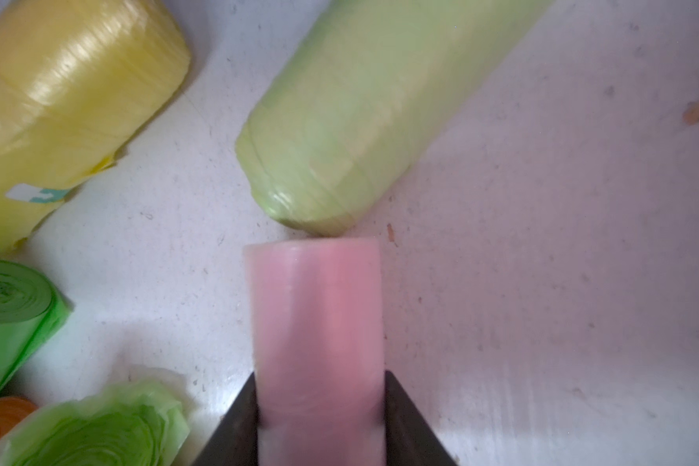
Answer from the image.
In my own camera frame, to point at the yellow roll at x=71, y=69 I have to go up.
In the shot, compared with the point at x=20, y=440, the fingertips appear higher.
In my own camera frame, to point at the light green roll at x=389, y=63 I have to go up.
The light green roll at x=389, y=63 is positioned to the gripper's right.
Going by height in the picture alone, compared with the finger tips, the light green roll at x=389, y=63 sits higher.
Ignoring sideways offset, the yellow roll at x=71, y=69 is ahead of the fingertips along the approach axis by 5 centimetres.
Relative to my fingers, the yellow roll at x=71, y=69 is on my left.
